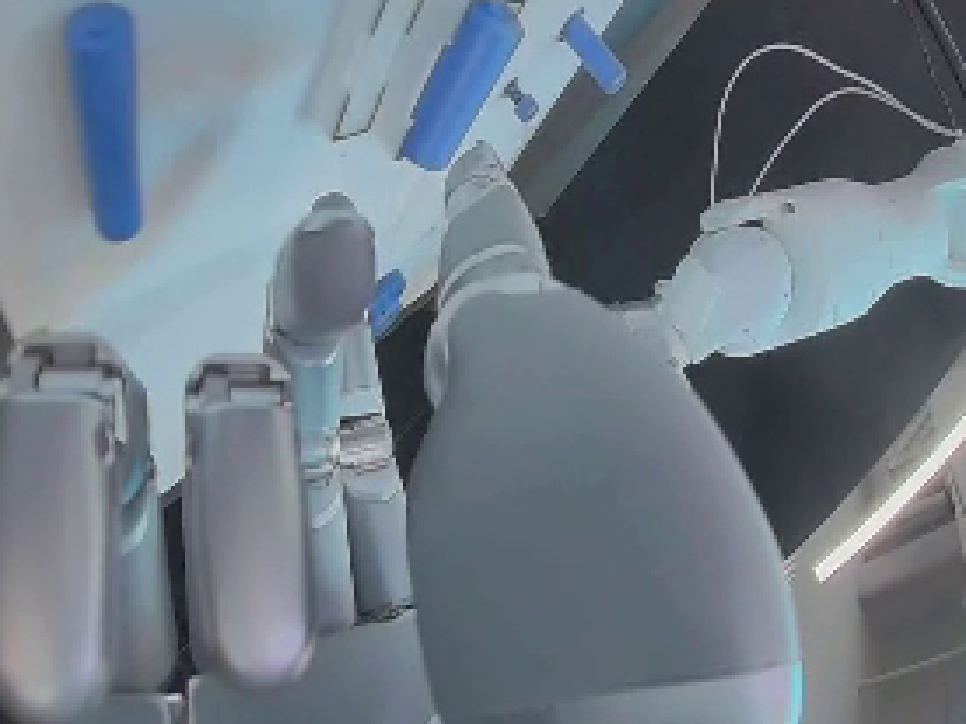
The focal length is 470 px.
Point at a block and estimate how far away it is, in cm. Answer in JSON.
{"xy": [460, 78], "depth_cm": 16.4}
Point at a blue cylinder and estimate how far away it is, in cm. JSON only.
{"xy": [103, 120], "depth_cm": 8.1}
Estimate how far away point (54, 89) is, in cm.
8.0
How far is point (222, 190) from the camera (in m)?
0.154
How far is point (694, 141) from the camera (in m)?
0.676
